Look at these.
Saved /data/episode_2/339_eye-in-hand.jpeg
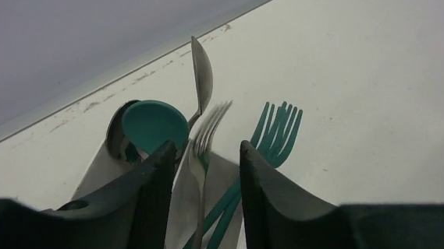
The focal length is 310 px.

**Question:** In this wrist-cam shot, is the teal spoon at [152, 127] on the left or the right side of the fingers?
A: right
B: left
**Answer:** B

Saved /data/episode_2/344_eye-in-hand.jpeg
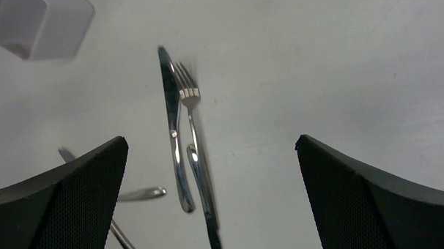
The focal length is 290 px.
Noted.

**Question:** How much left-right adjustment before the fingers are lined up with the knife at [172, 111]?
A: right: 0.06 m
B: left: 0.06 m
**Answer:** B

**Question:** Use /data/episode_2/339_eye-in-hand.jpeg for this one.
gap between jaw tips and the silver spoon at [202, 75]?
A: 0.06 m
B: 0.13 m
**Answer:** A

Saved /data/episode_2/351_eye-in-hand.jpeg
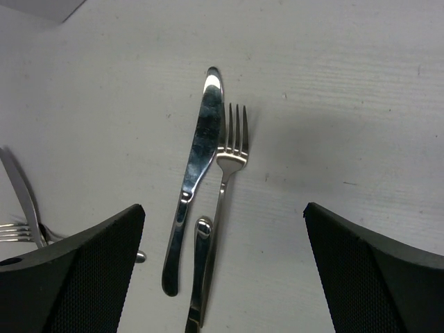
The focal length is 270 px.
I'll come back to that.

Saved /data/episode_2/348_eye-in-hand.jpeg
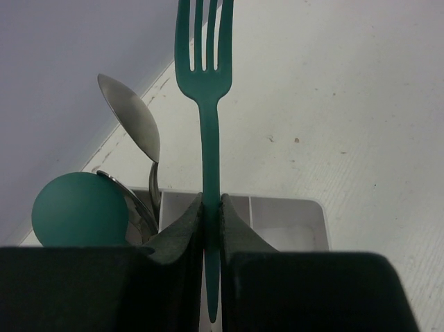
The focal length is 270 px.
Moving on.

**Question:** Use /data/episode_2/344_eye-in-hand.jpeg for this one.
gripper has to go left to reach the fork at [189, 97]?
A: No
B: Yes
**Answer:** B

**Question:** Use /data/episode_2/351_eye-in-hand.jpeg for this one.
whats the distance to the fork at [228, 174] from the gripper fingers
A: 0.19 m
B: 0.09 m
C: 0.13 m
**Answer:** B

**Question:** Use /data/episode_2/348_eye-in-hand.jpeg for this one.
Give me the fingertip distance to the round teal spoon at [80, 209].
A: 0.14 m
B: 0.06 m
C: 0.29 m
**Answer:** B

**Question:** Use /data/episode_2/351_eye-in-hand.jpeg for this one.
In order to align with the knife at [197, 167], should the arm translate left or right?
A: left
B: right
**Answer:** A

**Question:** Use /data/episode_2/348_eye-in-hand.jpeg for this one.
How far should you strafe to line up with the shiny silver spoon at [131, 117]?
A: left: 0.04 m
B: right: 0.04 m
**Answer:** A

